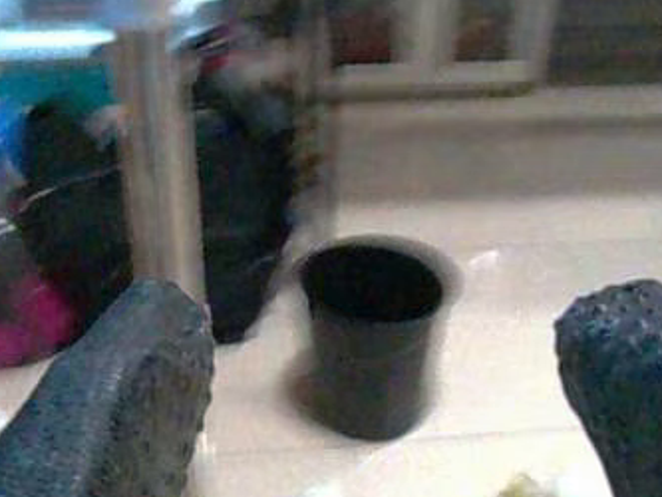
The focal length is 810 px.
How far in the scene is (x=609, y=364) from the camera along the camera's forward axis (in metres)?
0.091

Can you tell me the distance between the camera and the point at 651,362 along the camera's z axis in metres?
0.082

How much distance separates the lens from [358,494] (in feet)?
3.626

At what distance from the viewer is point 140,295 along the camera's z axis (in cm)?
10.2

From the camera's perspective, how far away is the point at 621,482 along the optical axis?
8.6 cm

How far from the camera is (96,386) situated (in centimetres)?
7.4

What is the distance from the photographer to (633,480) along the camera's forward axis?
0.270 feet

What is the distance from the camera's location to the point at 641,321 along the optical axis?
0.092 m

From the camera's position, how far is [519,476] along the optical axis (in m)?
1.129
